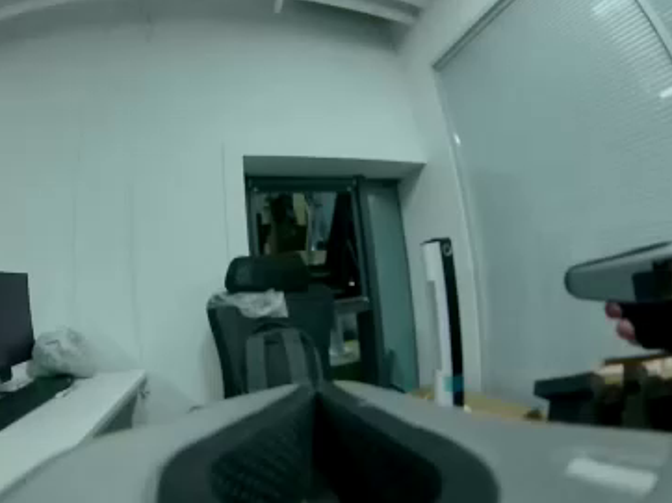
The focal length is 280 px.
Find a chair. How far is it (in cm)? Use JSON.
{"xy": [258, 283], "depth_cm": 112.9}
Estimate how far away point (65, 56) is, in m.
1.189
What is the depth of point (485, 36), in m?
1.096
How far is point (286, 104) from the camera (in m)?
1.469
